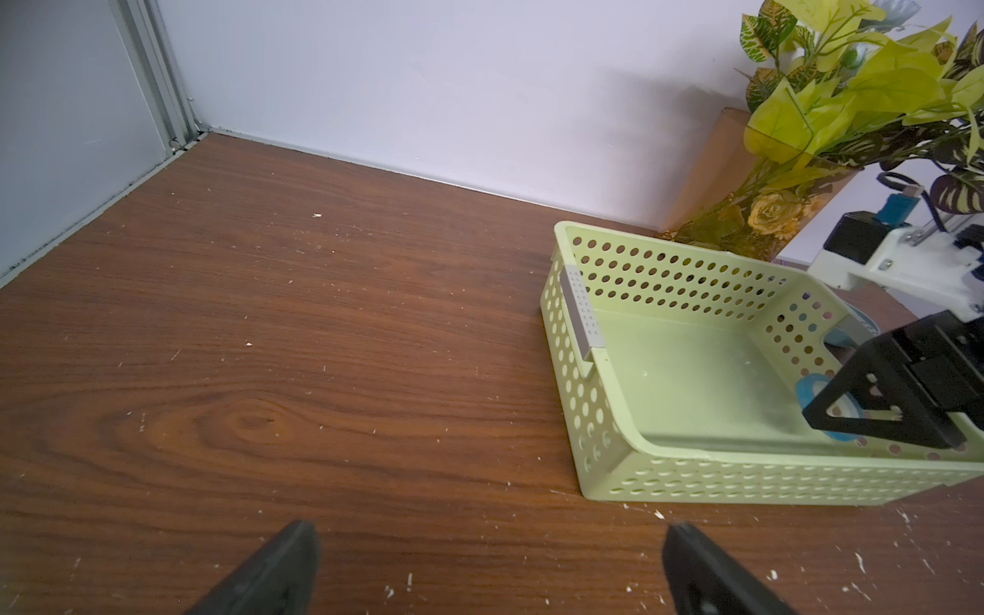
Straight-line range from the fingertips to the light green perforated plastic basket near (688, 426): ten inches.
